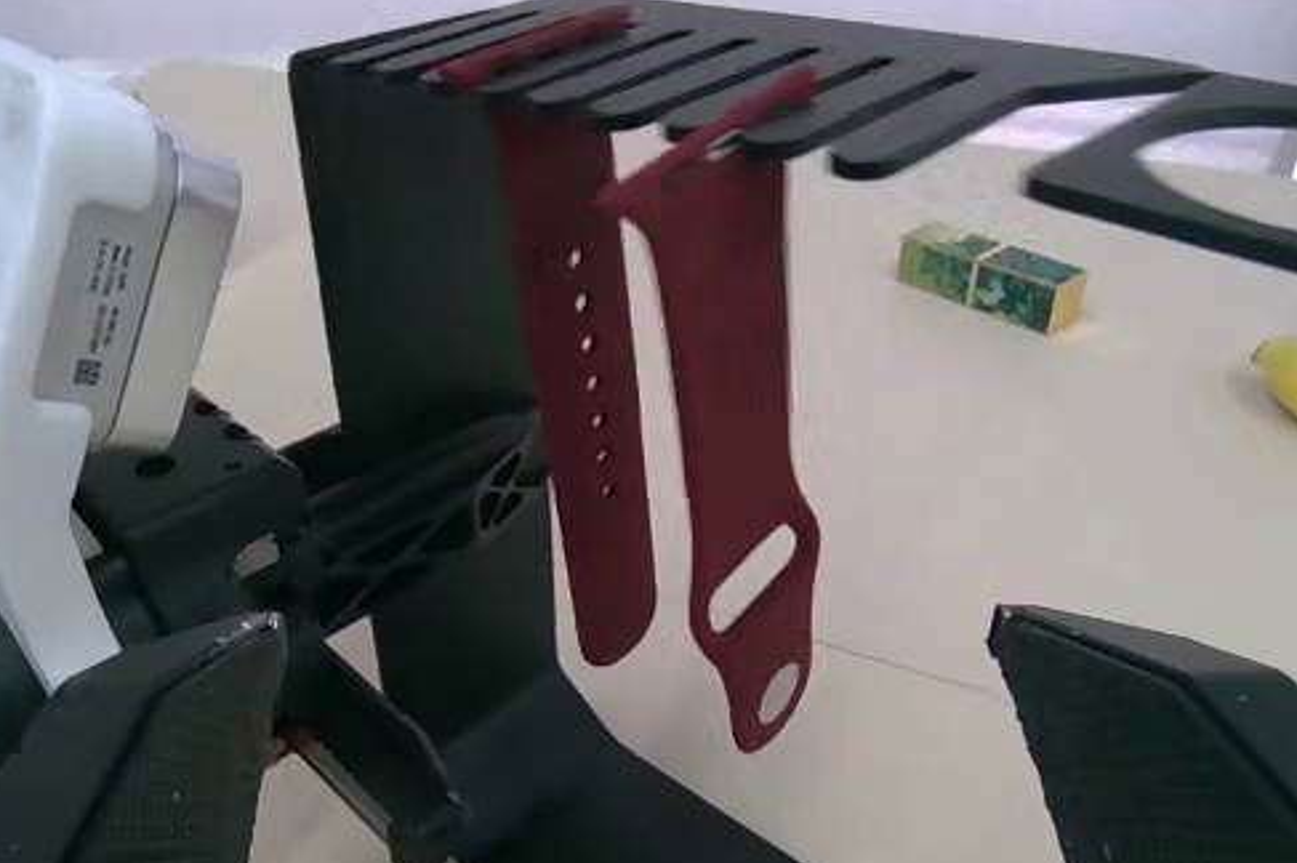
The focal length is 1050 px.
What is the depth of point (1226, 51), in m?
0.61
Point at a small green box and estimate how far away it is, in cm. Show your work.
Pixel: (978, 273)
Opposite edges: (903, 248), (1080, 306)
Span in the image = √((1080 − 903)² + (306 − 248)²) = 186 px
Physical span ≈ 7.5 cm
Depth = focal length × physical span ÷ span in the image = 1050 × 7.5 ÷ 186 = 42.3 cm
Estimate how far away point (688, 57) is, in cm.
12.4
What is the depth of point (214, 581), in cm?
15.0
